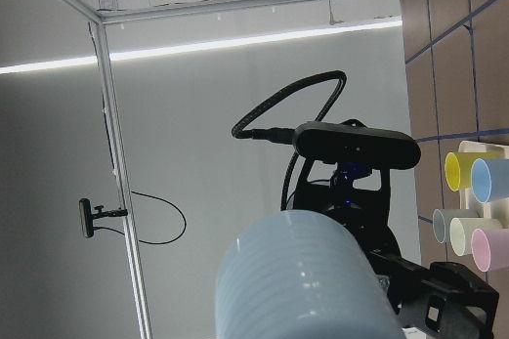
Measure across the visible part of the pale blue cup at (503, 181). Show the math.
Real size: about 6.5 cm
Endpoints: (503, 159), (503, 198)
Size in pixels = 198 - 159 = 39 px
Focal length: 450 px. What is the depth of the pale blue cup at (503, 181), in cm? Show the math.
Distance from the camera = focal length * real size / size in pixels = 450 * 6.5 / 39 = 75.0 cm
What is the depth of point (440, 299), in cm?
23.2
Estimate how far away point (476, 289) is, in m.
0.237
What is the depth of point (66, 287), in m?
2.271
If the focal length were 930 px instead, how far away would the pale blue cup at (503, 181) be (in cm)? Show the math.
Distance from the camera = focal length * real size / size in pixels = 930 * 6.5 / 39 = 155.0 cm
